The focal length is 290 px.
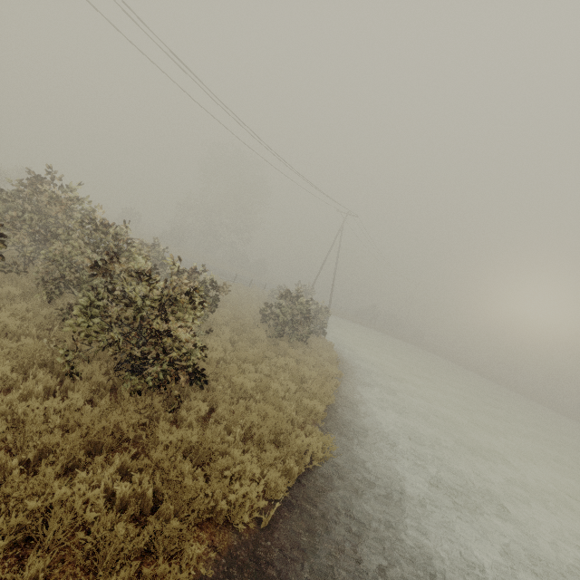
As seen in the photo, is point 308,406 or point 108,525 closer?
point 108,525

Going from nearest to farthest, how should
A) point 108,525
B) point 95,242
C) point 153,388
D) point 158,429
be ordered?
point 108,525 → point 158,429 → point 153,388 → point 95,242

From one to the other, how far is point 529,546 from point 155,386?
993 centimetres

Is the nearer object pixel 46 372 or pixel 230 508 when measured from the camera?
pixel 230 508

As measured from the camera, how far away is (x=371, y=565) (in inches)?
187

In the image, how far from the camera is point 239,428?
6.25 metres

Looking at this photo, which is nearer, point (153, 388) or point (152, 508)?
point (152, 508)

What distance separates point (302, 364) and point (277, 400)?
13.1 feet

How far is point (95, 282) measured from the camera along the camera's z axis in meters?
7.44

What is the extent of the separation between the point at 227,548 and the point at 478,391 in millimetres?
33892

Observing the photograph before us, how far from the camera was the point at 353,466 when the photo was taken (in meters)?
7.29

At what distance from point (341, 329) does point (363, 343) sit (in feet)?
12.3

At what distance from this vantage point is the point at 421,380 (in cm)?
2352

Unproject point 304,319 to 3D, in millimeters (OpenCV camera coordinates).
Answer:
(755, 1486, 14633)

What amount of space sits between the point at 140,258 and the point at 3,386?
315cm

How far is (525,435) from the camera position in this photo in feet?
65.5

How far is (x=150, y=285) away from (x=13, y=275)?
6.96 meters

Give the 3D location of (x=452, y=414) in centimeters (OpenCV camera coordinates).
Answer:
(944, 723, 1683)

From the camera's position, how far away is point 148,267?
225 inches

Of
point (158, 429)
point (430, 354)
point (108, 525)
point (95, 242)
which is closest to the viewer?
point (108, 525)

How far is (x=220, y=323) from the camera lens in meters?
13.4

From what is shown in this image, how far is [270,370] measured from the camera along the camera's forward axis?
1062cm

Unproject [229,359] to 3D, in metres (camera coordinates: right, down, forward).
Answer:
(-2.07, 2.39, 9.98)
